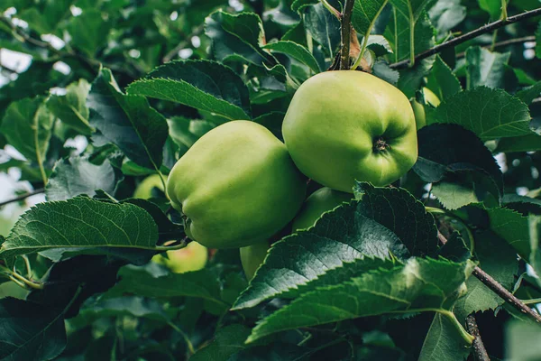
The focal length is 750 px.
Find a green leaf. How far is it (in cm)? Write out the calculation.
Pixel: (373, 296)
Opposite edges: (252, 330), (469, 273)
Size in the image = sqrt((469 - 252)^2 + (330 - 273)^2) = 224 px
True size: about 10.2 cm
Distance from the camera = focal length * true size / size in the image = 750 * 10.2 / 224 = 34.2 cm
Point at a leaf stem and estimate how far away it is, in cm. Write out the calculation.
Pixel: (458, 327)
Opposite edges: (444, 310), (472, 342)
Size in the image = sqrt((472 - 444)^2 + (342 - 310)^2) = 43 px
True size: about 2.2 cm
Distance from the camera = focal length * true size / size in the image = 750 * 2.2 / 43 = 38.4 cm
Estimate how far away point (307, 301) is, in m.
0.334
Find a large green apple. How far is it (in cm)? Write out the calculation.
Pixel: (235, 186)
Opposite edges: (176, 208), (293, 164)
Size in the image = sqrt((293 - 176)^2 + (208 - 164)^2) = 125 px
True size: about 7.1 cm
Distance from the camera = focal length * true size / size in the image = 750 * 7.1 / 125 = 42.6 cm
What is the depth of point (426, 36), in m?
0.499
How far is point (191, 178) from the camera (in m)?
0.431
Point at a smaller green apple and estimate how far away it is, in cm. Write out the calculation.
Pixel: (319, 207)
Opposite edges: (293, 224), (350, 193)
Size in the image = sqrt((350 - 293)^2 + (224 - 193)^2) = 65 px
True size: about 3.8 cm
Distance from the camera = focal length * true size / size in the image = 750 * 3.8 / 65 = 43.8 cm
